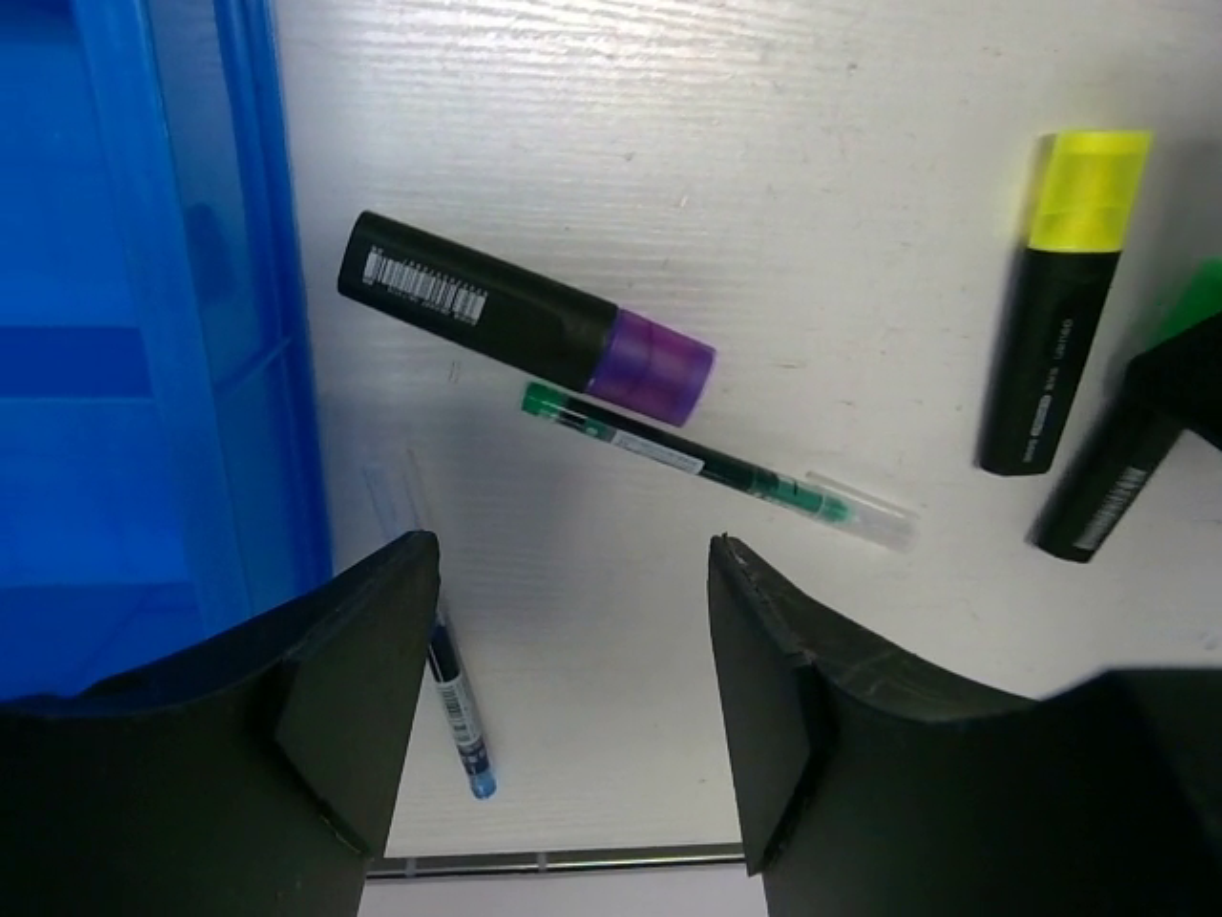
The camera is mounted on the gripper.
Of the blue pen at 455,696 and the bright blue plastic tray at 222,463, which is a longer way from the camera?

Probably the blue pen.

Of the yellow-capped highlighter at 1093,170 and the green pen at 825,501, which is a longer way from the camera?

Probably the green pen.

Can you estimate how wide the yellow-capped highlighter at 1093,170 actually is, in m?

I'd say 0.025 m.

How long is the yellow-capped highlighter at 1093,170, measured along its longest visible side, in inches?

Roughly 4.1 in at its longest.

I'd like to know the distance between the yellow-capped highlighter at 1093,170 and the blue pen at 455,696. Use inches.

About 10.0 in apart.

